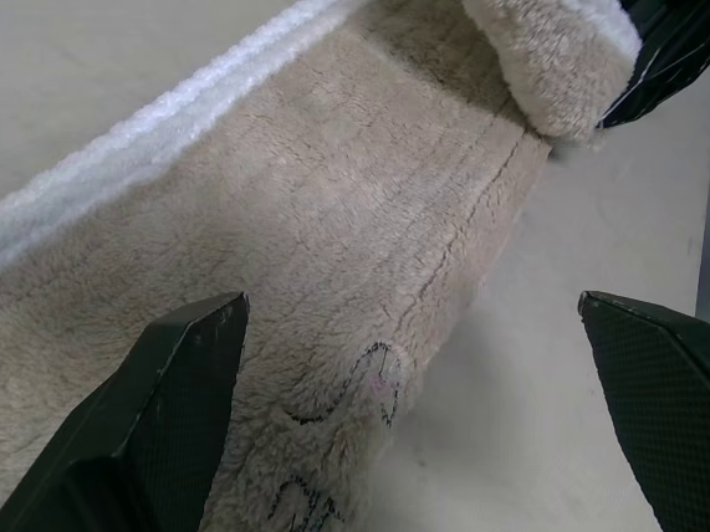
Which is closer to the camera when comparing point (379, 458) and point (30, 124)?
point (379, 458)

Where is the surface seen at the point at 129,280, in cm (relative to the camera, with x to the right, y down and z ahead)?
(-5.2, 0.3, 11.4)

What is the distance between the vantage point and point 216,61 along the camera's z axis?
0.172 meters

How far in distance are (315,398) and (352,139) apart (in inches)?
3.44

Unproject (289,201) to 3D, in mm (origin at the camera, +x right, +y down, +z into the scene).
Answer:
(-19, -18, 140)

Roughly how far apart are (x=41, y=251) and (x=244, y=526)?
3.01 inches

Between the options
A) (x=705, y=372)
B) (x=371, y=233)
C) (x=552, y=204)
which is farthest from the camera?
(x=552, y=204)

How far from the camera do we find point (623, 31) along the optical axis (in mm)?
158

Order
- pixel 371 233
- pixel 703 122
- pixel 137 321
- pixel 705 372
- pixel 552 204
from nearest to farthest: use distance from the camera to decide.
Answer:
pixel 705 372
pixel 137 321
pixel 371 233
pixel 552 204
pixel 703 122

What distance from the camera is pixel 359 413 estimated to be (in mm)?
112

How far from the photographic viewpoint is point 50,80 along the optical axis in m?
0.159

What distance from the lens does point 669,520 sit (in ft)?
0.234

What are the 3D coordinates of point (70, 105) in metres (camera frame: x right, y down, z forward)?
(-0.088, -0.050, 0.153)

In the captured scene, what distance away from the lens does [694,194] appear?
0.728 feet

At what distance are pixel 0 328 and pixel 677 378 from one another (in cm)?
12.5

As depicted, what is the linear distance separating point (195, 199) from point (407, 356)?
0.070 m

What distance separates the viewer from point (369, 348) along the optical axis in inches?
4.78

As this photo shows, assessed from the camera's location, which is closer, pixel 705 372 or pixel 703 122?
pixel 705 372

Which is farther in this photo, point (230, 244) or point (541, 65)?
point (541, 65)

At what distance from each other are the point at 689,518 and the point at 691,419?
1.4 cm

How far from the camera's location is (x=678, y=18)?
0.170 metres

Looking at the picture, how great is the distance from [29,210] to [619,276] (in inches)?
7.33

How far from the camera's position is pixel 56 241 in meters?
0.116
